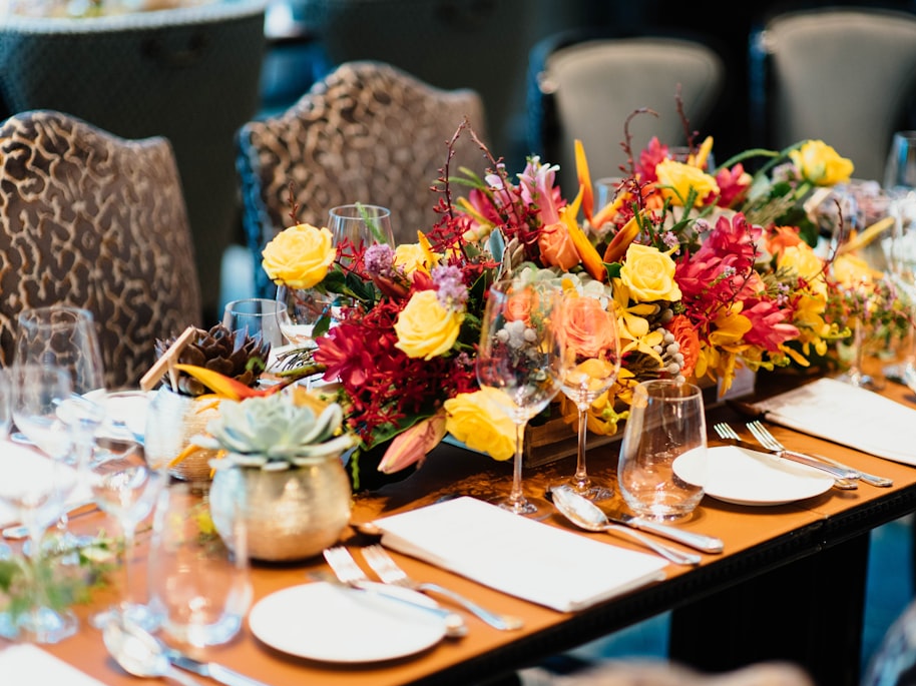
Is it the butter knife near (x=239, y=682) or the silver spoon near (x=602, y=523) that's closer to the camera?
The butter knife is nearer.
how far is it the white linen napkin near (x=519, y=555) to the silver spoon near (x=602, y=523)
Just about 0.1 m.
From the camera, how far is the silver fork near (x=428, y=587)?
1.8 m from the camera.
What's the 3D distance the butter knife near (x=239, y=682) to the water goblet near (x=521, y=366)?
It's about 0.4 m.
What depth would a depth sensor at the camera report for the white linen napkin near (x=519, y=555)?
1.9 m, roughly.
depth of the water goblet near (x=521, y=366)
It's 1.9 m away.
What's the camera's distance to the spot at (x=500, y=384)?
I'd estimate 1.9 m.
Could you estimate how far the spot at (x=372, y=437) is from the camera?
The camera is 2.0 m from the spot at (x=372, y=437).
